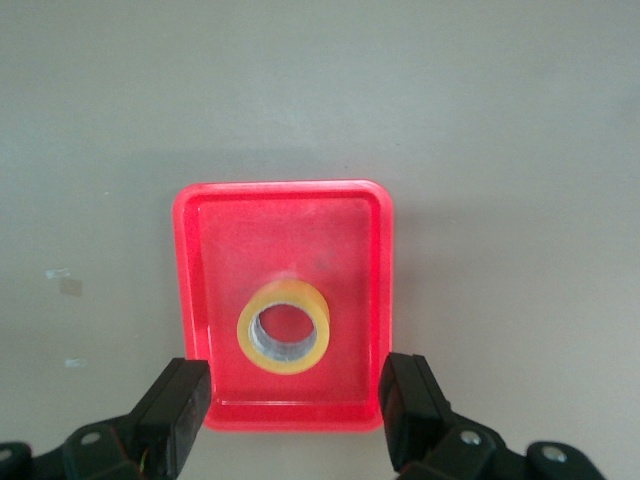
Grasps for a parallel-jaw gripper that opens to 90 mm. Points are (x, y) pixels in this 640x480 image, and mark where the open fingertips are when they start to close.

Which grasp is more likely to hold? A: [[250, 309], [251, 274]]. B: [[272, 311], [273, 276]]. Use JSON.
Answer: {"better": "B", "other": "finger_hits_object"}

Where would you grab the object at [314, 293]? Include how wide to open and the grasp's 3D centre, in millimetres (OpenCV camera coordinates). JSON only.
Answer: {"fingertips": [[237, 306], [267, 316]], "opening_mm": 42, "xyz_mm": [-90, 90, 500]}

